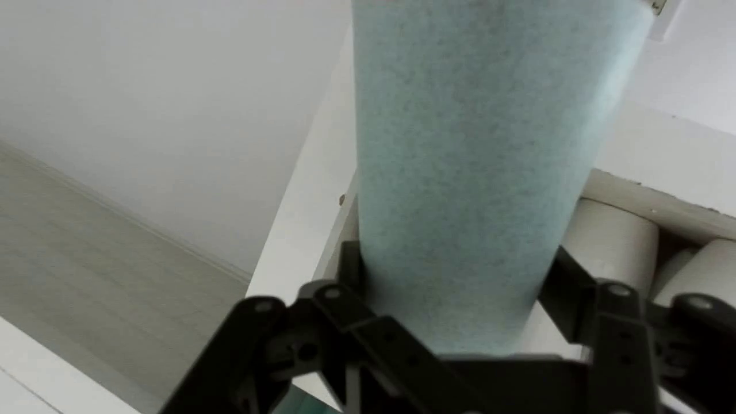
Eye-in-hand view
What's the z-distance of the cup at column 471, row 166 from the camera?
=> About 106 millimetres
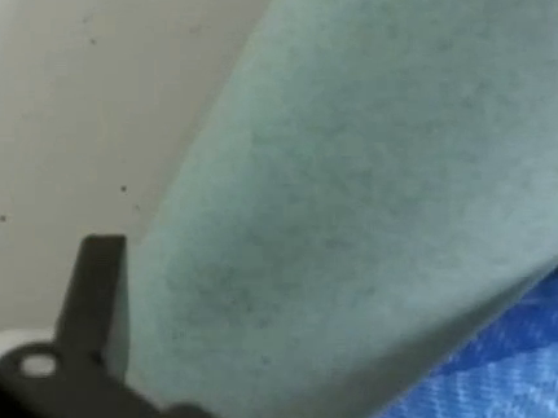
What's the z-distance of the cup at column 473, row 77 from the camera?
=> About 144 millimetres
